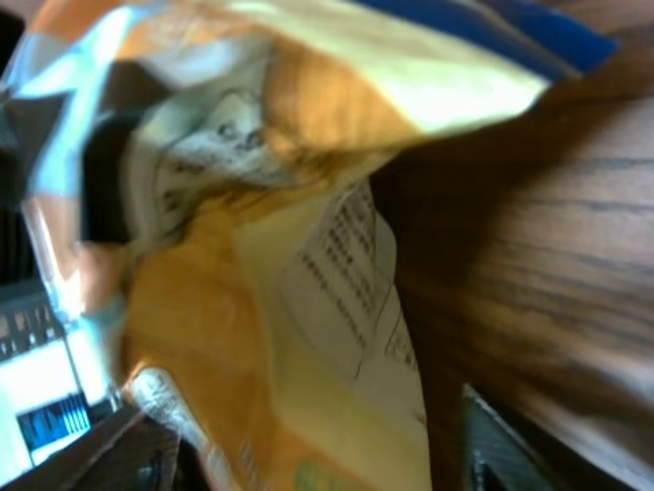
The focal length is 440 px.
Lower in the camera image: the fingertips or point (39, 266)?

The fingertips.

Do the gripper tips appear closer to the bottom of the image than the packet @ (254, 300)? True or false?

True.

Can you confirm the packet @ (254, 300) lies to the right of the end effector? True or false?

False.

